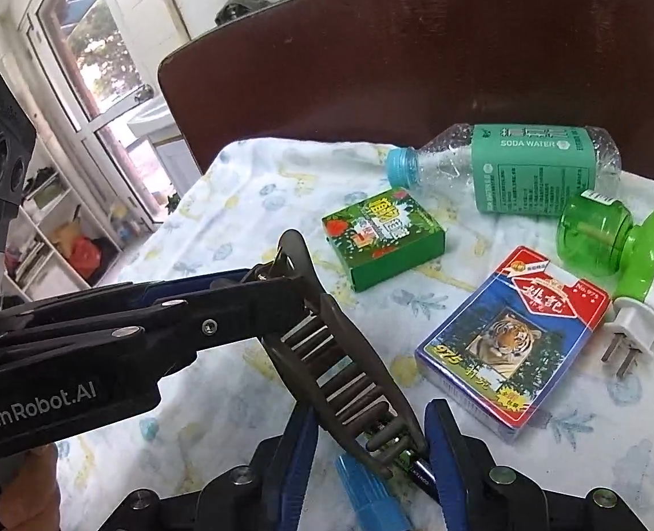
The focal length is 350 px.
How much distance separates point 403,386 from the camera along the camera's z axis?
15.1 centimetres

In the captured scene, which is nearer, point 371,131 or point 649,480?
point 649,480

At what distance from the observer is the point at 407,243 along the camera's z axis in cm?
19.2

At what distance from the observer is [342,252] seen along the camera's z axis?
0.203 meters

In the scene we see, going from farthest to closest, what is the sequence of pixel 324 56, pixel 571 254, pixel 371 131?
pixel 371 131, pixel 324 56, pixel 571 254

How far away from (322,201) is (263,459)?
0.230m

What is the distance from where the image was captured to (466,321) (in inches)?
5.75

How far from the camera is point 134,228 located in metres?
2.050

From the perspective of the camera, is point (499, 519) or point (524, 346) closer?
point (499, 519)

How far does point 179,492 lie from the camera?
145 millimetres

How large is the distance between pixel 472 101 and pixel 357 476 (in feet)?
0.793

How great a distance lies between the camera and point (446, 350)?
0.457ft

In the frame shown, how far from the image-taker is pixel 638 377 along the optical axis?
0.358 feet

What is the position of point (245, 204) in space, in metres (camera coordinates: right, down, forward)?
(-0.078, -0.059, 0.329)

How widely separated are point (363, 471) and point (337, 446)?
26 mm

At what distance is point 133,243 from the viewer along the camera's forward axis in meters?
2.034

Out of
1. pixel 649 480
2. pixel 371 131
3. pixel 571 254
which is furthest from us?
pixel 371 131

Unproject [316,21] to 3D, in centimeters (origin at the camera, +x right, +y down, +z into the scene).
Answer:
(-1.5, -19.4, 23.0)

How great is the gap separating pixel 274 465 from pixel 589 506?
0.254 feet

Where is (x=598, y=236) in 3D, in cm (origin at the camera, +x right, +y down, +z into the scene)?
(12.8, -1.9, 13.3)

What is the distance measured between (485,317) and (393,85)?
19.0 centimetres

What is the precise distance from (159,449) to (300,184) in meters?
0.243

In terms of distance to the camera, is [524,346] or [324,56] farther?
[324,56]
